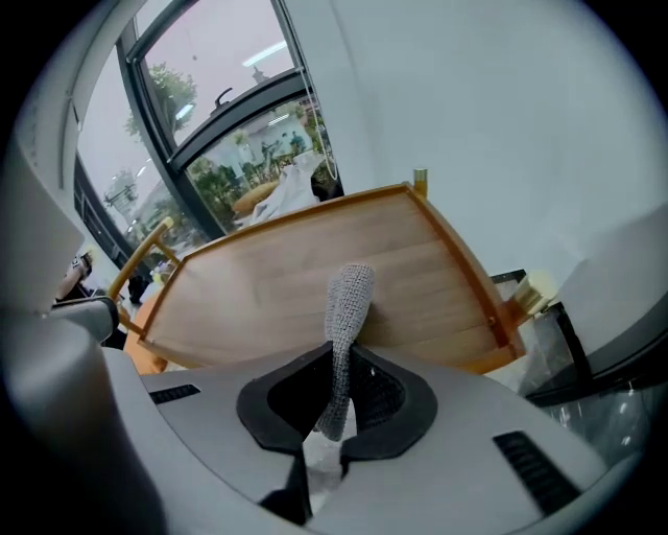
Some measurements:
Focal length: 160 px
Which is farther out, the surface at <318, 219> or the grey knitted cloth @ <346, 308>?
Farther: the surface at <318, 219>
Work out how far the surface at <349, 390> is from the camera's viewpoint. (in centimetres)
The camera is 9.1 centimetres from the surface at <349, 390>.
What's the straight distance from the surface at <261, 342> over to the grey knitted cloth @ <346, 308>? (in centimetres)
Roughly 10.8 centimetres in a straight line.
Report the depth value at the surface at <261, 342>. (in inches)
That's 5.7 inches.
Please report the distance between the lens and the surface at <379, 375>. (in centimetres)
Its depth is about 6.6 centimetres.
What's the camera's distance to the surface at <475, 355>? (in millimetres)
Somewhere near 84 millimetres.
